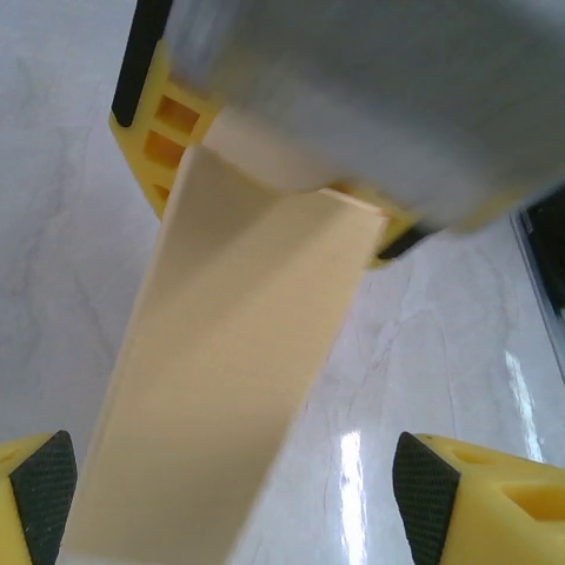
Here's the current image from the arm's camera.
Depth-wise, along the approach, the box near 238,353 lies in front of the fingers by 2.0 cm.
